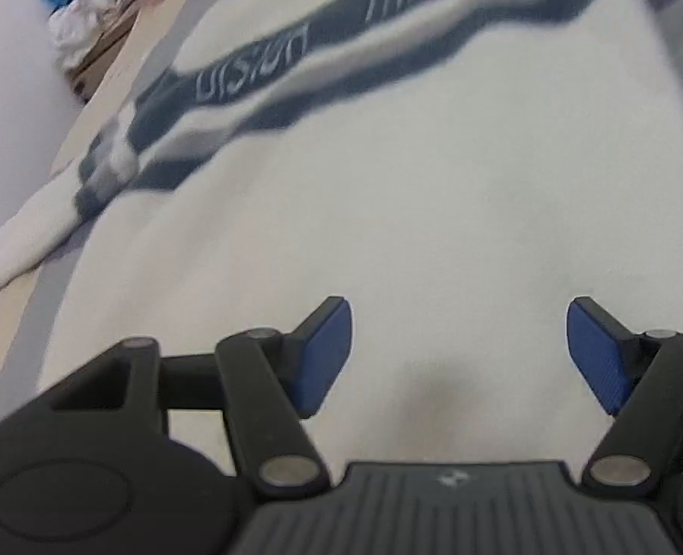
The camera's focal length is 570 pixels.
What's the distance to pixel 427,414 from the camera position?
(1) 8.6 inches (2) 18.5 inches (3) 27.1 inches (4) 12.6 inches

(1) 8.6 inches

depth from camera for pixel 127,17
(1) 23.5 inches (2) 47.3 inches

(2) 47.3 inches

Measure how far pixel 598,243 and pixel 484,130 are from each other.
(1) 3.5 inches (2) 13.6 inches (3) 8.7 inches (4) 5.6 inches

(1) 3.5 inches

